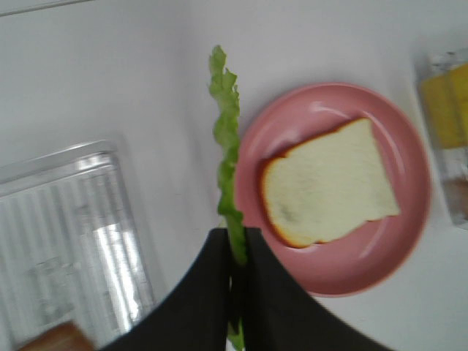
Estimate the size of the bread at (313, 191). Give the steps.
Real size ~ 12.9 cm
Edges: (265, 211), (381, 165)
Size in pixels = sqrt((381 - 265)**2 + (211 - 165)**2) = 125 px
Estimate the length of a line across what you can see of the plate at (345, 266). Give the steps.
Real size ~ 20.3 cm
Edges: (266, 107), (405, 257)
Size in pixels = sqrt((405 - 266)**2 + (257 - 107)**2) = 205 px
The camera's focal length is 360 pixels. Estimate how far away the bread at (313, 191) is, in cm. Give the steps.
Depth = focal length * real size / size in pixels = 360 * 12.9 / 125 = 37.2 cm
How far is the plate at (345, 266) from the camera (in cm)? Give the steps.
Depth = focal length * real size / size in pixels = 360 * 20.3 / 205 = 35.6 cm
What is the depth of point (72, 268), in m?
0.33
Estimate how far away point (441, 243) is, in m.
0.40
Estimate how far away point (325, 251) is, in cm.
36.8
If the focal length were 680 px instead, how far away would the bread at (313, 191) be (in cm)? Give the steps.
Depth = focal length * real size / size in pixels = 680 * 12.9 / 125 = 70.2 cm
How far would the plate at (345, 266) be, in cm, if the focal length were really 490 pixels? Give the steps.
Depth = focal length * real size / size in pixels = 490 * 20.3 / 205 = 48.5 cm
